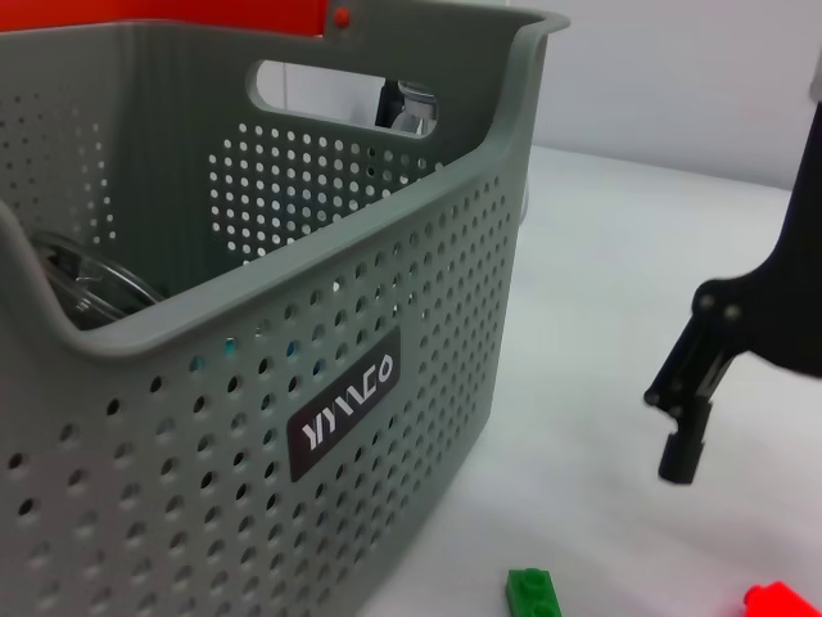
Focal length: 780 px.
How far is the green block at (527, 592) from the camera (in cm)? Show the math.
Real size ≈ 1.7 cm
Edges: (506, 592), (554, 592)
Size in the image = 554 - 506 = 48 px
Depth = focal length * real size / size in the image = 780 * 1.7 / 48 = 27.6 cm
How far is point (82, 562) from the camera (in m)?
0.151
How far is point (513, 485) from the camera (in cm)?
35.8
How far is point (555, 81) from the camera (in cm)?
89.0
